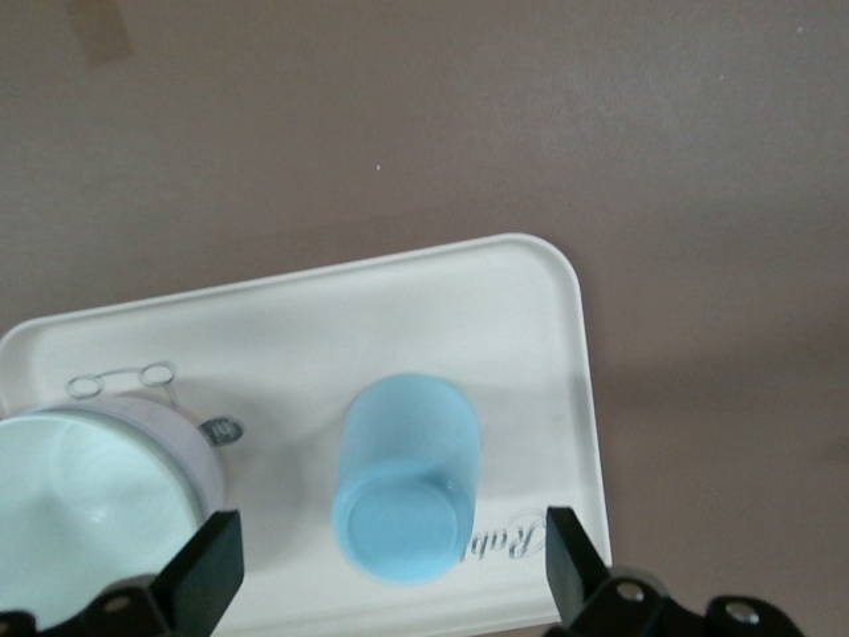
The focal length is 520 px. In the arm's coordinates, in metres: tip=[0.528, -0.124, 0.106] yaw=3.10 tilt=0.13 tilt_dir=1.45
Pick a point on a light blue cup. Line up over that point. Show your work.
Light blue cup: pixel (405, 477)
Going straight down, the gripper lands at: (402, 470)
Gap right in the picture ≈ 0.001 m
Gap up in the picture ≈ -0.001 m
Picture right, in the arm's axes = (cos(yaw), sin(yaw)) = (cos(3.10), sin(3.10)) = (-0.999, 0.042)
Picture up, in the arm's axes = (-sin(yaw), cos(yaw)) = (-0.042, -0.999)
Move = gap right × picture right + gap up × picture up = 0.001 × (-0.999, 0.042) + (-0.001) × (-0.042, -0.999) = (-0.001, 0.001) m
Target = tip + move = (0.528, -0.124) + (-0.001, 0.001) = (0.527, -0.123) m
Length of the move = √((-0.001)² + 0.001²) = 0.001 m
Lined up before the move (within 0.02 m)? 0.001 < 0.02, so yes
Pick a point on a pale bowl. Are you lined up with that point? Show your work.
Pale bowl: pixel (93, 498)
Going straight down, the gripper lands at: (402, 470)
Gap right in the picture ≈ -0.170 m
Gap up in the picture ≈ -0.050 m
Picture right, in the arm's axes = (cos(yaw), sin(yaw)) = (cos(3.10), sin(3.10)) = (-0.999, 0.042)
Picture up, in the arm's axes = (-sin(yaw), cos(yaw)) = (-0.042, -0.999)
Move = gap right × picture right + gap up × picture up = -0.170 × (-0.999, 0.042) + (-0.050) × (-0.042, -0.999) = (0.172, 0.043) m
Target = tip + move = (0.528, -0.124) + (0.172, 0.043) = (0.700, -0.081) m
Length of the move = √(0.172² + 0.043²) = 0.177 m
Lined up (within 0.02 m)? 0.177 ≥ 0.02, so no
